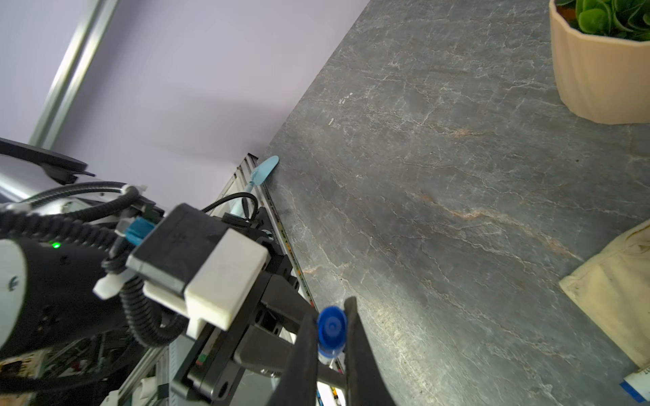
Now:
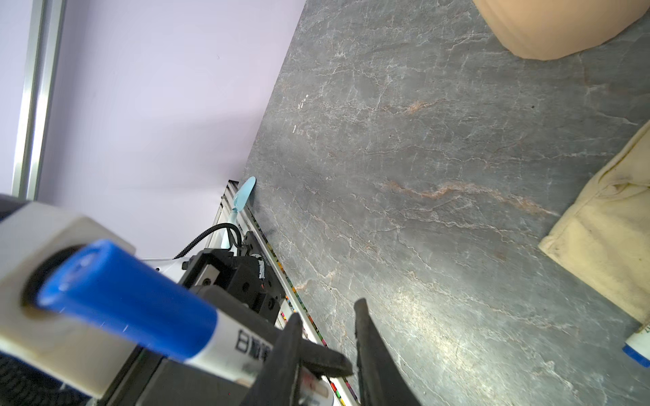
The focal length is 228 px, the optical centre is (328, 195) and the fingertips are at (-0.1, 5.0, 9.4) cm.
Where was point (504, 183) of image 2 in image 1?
[536, 221]
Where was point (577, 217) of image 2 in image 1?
[601, 265]
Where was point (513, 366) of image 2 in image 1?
[513, 382]
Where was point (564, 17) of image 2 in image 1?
[638, 89]
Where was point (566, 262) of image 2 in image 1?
[582, 302]
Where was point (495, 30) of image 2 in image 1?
[563, 84]
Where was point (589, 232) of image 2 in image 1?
[609, 280]
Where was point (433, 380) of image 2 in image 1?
[431, 381]
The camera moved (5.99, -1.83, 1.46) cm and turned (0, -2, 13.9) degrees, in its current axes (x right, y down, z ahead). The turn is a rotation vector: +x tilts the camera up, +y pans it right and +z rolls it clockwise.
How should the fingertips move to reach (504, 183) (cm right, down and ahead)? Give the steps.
Match in image 1: (536, 221)
Lens distortion: small
Corrected for the turn = (536, 221) rotated by (0, 2, -13.9) degrees = (551, 168)
Disparity in x = 551 - 504 = 47 px
Pixels from centre = 551 - 328 = 223 px
Depth = (focal length · move right - pixels from centre · move ahead) / disparity = (228 · 5.99 - 223 · 1.46) / 47 = (1365.72 - 325.58) / 47 = 1040.14 / 47 = 22.1 cm
Right of the camera = (x - centre x) · depth / focal length = (504 - 328) · 22.1 / 228 = 17.1 cm
Down from the camera = (y - centre y) · depth / focal length = (183 - 195) · 22.1 / 228 = -1.2 cm
From the fingertips = (right, down, depth) - fingertips = (17.1, -1.2, 22.1) - (-0.1, 5.0, 9.4) = (17.2, -6.2, 12.7) cm
Between the fingers? no
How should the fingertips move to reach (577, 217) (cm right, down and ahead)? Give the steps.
Match in image 1: (601, 265)
Lens distortion: small
Corrected for the turn = (601, 265) rotated by (0, 2, -13.9) degrees = (631, 196)
Disparity in x = 631 - 577 = 54 px
Pixels from centre = 631 - 328 = 303 px
Depth = (focal length · move right - pixels from centre · move ahead) / disparity = (228 · 5.99 - 303 · 1.46) / 54 = (1365.72 - 442.38) / 54 = 923.34 / 54 = 17.1 cm
Right of the camera = (x - centre x) · depth / focal length = (577 - 328) · 17.1 / 228 = 18.7 cm
Down from the camera = (y - centre y) · depth / focal length = (217 - 195) · 17.1 / 228 = 1.7 cm
From the fingertips = (right, down, depth) - fingertips = (18.7, 1.7, 17.1) - (-0.1, 5.0, 9.4) = (18.8, -3.3, 7.7) cm
Between the fingers? no
